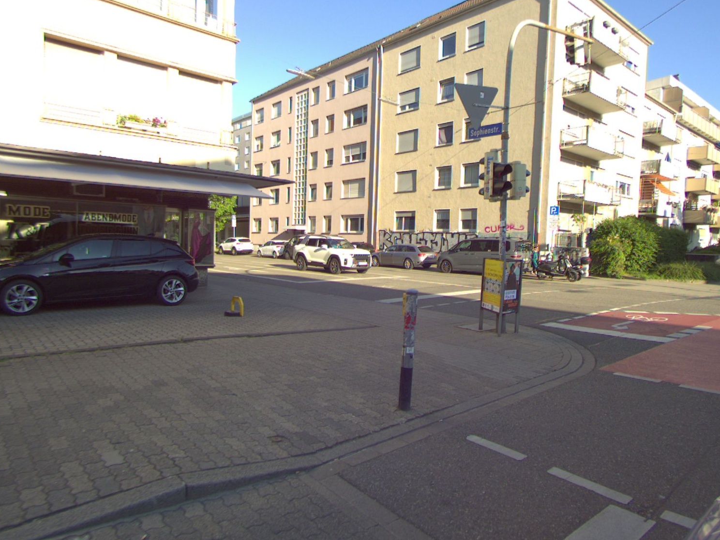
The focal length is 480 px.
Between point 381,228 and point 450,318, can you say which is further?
point 381,228

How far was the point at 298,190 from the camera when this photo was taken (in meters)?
44.4

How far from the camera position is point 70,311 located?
8.62 meters

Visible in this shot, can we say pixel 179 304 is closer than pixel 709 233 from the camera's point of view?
Yes

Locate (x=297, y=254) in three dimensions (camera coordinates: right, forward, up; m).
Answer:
(-3.17, 24.03, 0.73)

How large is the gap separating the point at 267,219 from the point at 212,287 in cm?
3567

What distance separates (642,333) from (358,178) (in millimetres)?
31285

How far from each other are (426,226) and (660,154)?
20.8 metres

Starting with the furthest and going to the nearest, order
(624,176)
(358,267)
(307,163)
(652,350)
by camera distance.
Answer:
(307,163) → (624,176) → (358,267) → (652,350)

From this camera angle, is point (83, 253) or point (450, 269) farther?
point (450, 269)

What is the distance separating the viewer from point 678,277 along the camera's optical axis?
22789 mm

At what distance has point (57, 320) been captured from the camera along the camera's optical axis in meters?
7.61

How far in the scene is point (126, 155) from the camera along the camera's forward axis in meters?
11.0

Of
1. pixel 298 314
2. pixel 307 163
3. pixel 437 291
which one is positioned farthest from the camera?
pixel 307 163

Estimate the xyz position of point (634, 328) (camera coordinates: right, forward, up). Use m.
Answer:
(4.98, 8.91, -1.02)

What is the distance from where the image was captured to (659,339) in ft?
25.8

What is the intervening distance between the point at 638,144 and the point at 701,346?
3171 centimetres

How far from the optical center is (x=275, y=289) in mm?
13778

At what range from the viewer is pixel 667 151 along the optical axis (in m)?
39.3

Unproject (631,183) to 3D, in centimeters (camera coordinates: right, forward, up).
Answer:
(1874, 3370, 577)

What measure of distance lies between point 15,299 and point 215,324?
3.74 m

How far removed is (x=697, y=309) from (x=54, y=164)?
14.4 metres

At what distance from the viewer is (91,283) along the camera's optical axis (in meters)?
9.04
